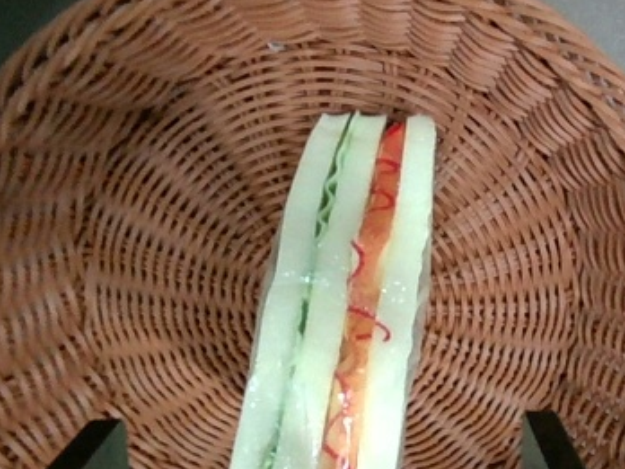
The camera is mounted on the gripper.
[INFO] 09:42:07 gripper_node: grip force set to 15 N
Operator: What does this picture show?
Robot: It shows a long, wrapped sandwich with pale bread and green and orange-red fillings lying in a brown woven basket.
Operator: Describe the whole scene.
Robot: A brown woven basket fills most of the view, seen from above. Inside it lies a sandwich in clear wrapping, with pale bread layers and green and orange-red fillings. Two dark gripper tips show at the bottom edge of the photo.
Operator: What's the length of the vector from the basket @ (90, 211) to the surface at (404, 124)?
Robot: approx. 0.14 m
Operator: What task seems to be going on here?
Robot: Picking up or placing a packaged sandwich
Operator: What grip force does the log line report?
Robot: The log line reports a grip force of 15 N.
